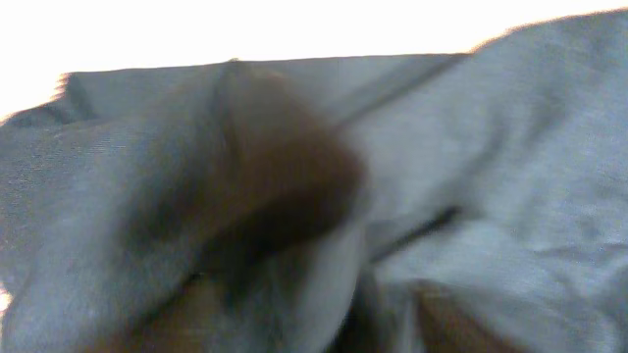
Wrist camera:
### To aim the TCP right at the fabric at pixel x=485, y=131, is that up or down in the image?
up

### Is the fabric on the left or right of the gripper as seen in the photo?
right

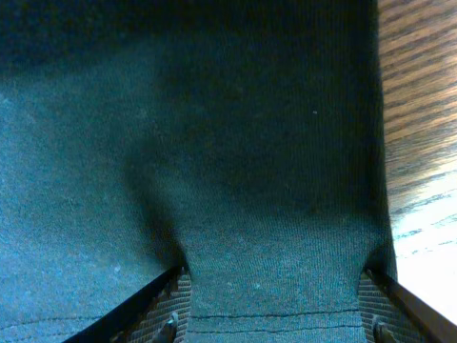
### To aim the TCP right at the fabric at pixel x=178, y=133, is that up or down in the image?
up

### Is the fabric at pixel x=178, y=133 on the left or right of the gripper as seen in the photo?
left

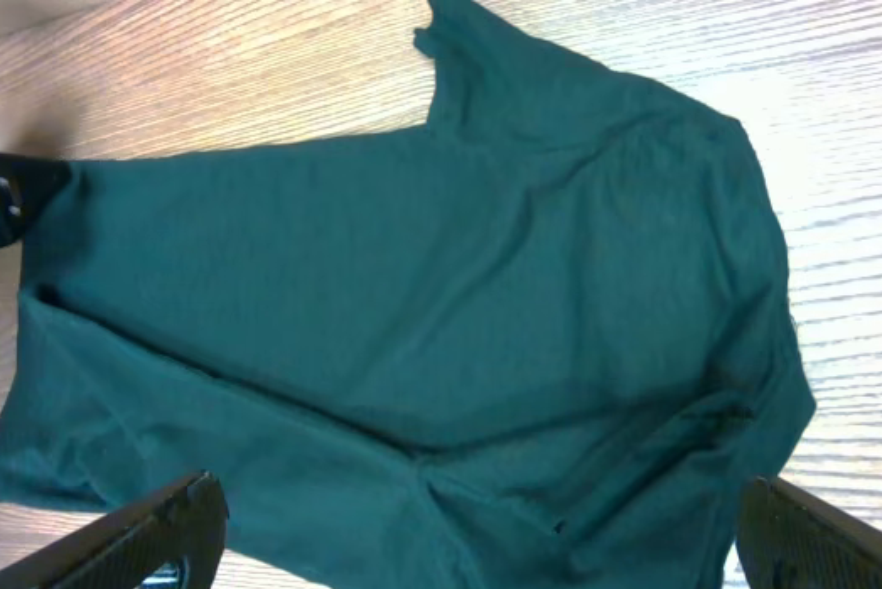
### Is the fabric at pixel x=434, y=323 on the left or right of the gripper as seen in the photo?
left

